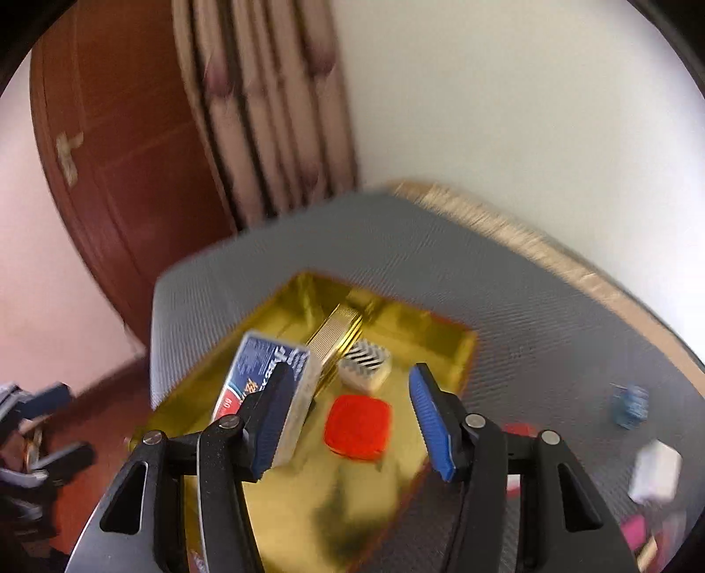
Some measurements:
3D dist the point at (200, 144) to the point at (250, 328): 29.0 in
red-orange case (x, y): (358, 426)
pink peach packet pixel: Not found
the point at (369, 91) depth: 21.7 in
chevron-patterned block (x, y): (365, 363)
